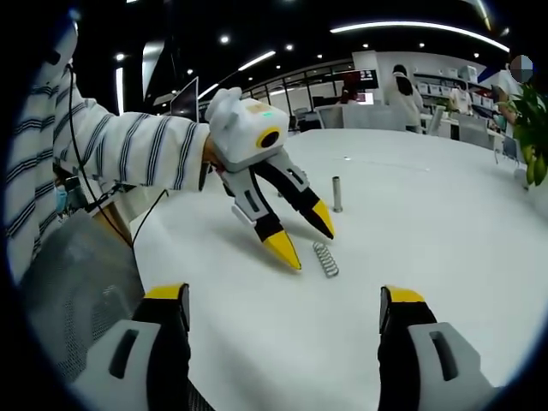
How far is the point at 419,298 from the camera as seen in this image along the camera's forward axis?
6.7cm

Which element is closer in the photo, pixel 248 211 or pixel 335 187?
pixel 248 211

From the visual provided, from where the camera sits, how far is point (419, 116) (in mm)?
1689

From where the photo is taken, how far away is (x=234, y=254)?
25.0 cm

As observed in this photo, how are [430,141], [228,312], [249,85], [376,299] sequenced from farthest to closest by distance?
1. [249,85]
2. [430,141]
3. [228,312]
4. [376,299]

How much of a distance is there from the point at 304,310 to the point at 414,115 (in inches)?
101.82

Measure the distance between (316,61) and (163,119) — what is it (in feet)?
20.08

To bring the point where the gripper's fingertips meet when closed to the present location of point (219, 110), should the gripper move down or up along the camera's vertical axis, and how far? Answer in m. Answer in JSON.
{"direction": "up", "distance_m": 0.152}

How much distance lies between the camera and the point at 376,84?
2.26 metres

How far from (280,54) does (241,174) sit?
6223 mm

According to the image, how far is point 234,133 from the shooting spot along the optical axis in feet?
0.51

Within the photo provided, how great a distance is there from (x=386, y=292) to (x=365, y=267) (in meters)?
0.10

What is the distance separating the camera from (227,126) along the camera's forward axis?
15.7 centimetres

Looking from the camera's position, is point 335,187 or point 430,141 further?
point 430,141

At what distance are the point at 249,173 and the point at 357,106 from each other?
1237mm

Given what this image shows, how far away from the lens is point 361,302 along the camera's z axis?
0.15 meters

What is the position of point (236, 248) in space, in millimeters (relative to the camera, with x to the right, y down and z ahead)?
(-67, 59, 262)

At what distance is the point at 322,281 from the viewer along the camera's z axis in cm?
18.4

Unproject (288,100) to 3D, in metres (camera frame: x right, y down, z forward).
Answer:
(0.229, -3.709, 5.405)

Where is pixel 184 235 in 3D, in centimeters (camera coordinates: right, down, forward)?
(-19.4, 5.1, 32.4)

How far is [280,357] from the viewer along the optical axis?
11.9 cm

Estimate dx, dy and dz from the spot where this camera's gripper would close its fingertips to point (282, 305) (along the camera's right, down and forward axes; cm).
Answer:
(-0.3, 3.7, 4.3)

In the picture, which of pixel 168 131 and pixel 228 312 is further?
pixel 168 131

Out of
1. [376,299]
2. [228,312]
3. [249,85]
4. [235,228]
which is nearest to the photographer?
[376,299]

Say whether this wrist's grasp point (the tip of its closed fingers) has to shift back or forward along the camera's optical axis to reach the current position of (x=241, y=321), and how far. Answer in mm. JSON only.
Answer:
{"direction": "forward", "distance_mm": 32}

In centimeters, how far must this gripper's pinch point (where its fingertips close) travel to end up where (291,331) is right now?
5.4

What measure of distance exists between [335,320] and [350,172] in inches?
14.05
